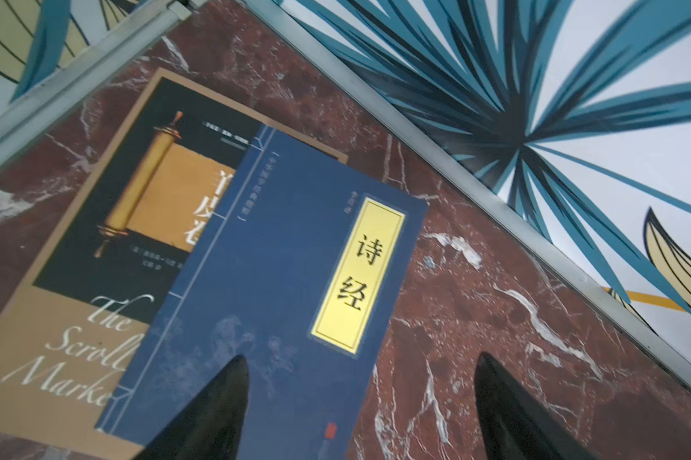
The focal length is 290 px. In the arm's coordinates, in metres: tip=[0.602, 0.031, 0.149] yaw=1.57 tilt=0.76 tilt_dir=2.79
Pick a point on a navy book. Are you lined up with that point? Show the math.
Navy book: pixel (283, 293)
Going straight down, the gripper lands at: (315, 323)
Gap right in the image ≈ -0.020 m
Gap up in the image ≈ 0.017 m
Image right, in the arm's axes = (cos(yaw), sin(yaw)) = (cos(1.57), sin(1.57)) = (0.001, 1.000)
Image up, in the arm's axes = (-sin(yaw), cos(yaw)) = (-1.000, 0.001)
Move = gap right × image right + gap up × image up = -0.020 × (0.001, 1.000) + 0.017 × (-1.000, 0.001) = (-0.017, -0.020) m
Goal = tip + move = (0.602, 0.031) + (-0.017, -0.020) = (0.585, 0.011) m
Length of the move = √((-0.017)² + (-0.020)²) = 0.026 m
Lined up (within 0.02 m)? 0.026 ≥ 0.02, so no
